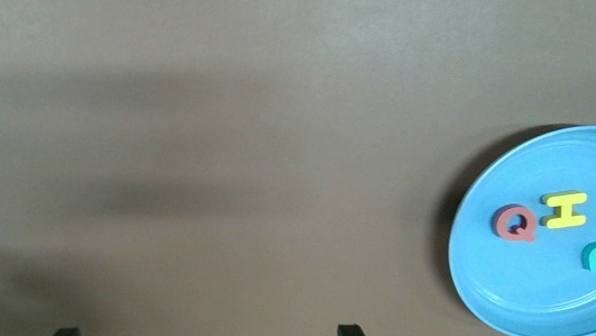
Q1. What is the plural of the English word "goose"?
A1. Geese

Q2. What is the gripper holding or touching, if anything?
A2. The gripper doesn't appear to be holding anything.

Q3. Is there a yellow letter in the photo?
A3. Yes, there is a yellow letter in the photo.

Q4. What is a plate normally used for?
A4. A plate is normally used for holding or serving food.

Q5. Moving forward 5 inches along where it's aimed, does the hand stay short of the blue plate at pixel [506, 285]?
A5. Yep

